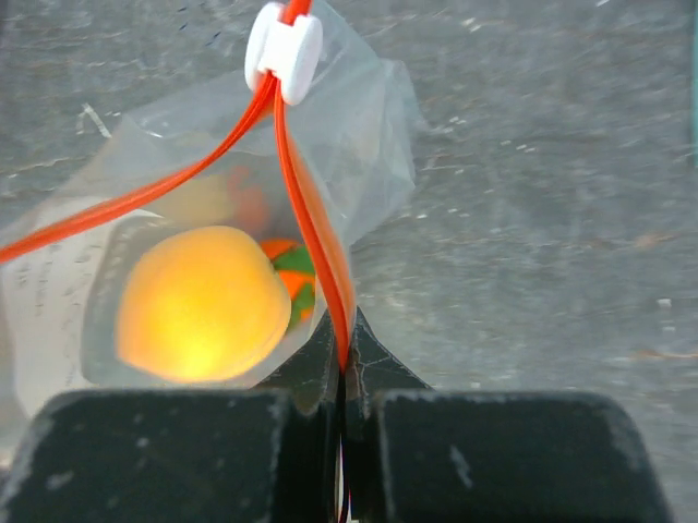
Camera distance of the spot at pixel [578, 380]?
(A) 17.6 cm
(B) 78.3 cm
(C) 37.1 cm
(C)
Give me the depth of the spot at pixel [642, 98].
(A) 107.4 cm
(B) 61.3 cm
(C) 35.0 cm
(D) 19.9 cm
(C)
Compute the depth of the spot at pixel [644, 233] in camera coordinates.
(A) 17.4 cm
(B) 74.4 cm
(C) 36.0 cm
(C)
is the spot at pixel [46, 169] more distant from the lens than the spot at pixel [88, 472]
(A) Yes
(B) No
(A)
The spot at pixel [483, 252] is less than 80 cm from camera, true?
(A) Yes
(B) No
(A)
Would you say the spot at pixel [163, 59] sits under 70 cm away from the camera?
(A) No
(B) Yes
(B)
